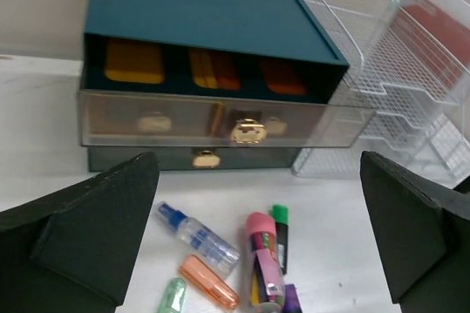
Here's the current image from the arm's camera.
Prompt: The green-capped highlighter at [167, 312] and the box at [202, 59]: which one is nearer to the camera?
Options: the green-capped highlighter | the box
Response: the green-capped highlighter

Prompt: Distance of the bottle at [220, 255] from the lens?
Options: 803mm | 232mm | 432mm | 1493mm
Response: 432mm

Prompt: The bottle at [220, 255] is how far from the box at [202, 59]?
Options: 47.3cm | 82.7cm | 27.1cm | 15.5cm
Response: 27.1cm

